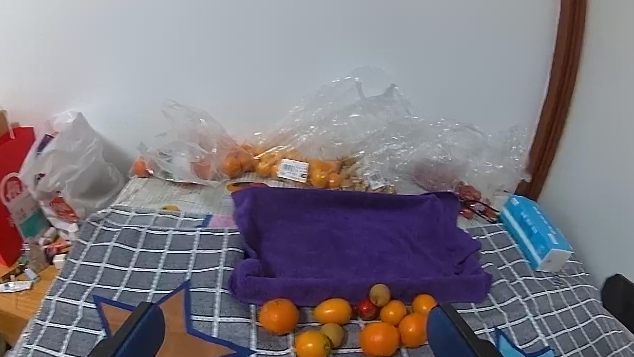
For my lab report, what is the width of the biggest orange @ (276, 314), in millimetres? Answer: 42
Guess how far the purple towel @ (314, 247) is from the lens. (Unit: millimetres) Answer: 449
